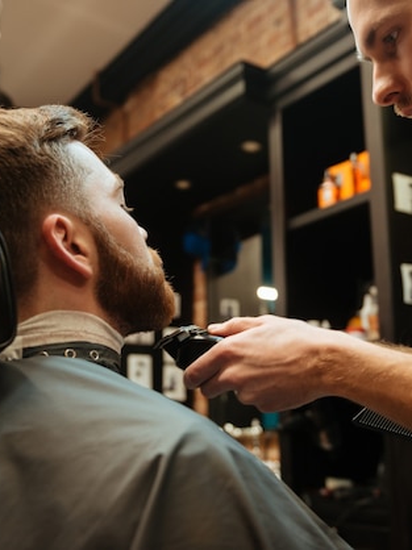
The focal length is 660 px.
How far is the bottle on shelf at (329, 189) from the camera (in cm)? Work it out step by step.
Edge pixels: (326, 169), (328, 207)
Real size ~ 15.5 cm
Size in pixels = sqrt((328 - 326)**2 + (207 - 169)**2) = 38 px
Depth = focal length * real size / size in pixels = 660 * 15.5 / 38 = 269.2 cm
